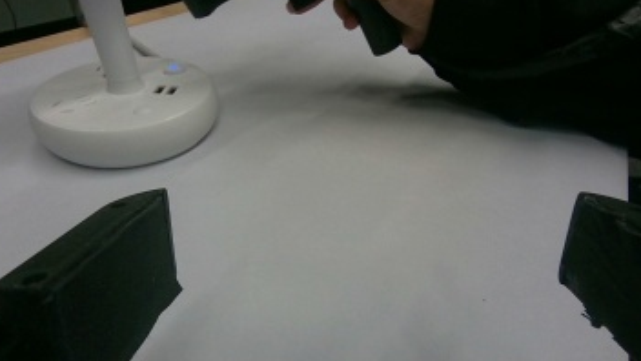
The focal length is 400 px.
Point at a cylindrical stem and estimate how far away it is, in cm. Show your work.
Location: (113, 46)
Opposite edges: (94, 34), (125, 26)
Apparent size = √((125 − 94)² + (34 − 26)²) = 32 px
Actual size ≈ 1.9 cm
Distance from the camera = focal length × actual size ÷ apparent size = 400 × 1.9 ÷ 32 = 23.8 cm
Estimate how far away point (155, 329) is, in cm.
16.1
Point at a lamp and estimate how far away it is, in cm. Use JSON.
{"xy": [124, 112], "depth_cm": 24.3}
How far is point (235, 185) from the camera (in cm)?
24.0
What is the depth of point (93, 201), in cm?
22.0
